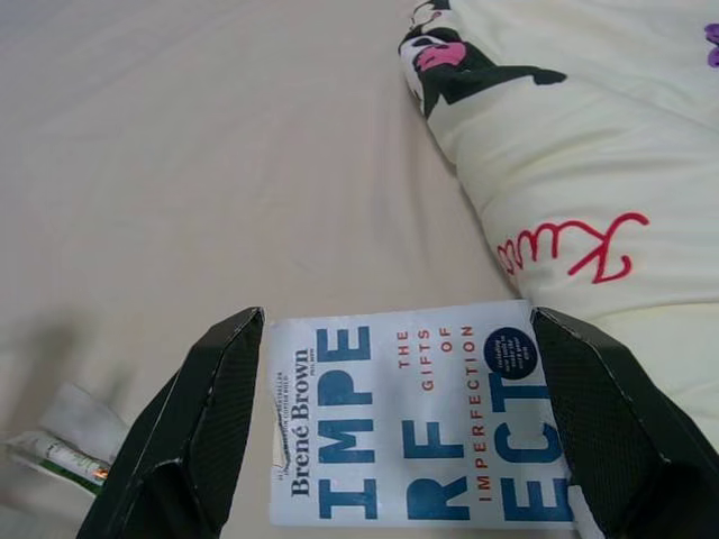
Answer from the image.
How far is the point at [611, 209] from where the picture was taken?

9.5 inches

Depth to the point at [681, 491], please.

2.6 inches

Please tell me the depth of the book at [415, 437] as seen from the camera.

12.0 inches

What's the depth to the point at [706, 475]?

2.5 inches

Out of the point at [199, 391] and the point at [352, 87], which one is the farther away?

The point at [352, 87]

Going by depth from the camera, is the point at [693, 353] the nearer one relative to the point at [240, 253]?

Yes

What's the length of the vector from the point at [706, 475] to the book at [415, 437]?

10.2 inches

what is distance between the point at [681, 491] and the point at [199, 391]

2.9 inches

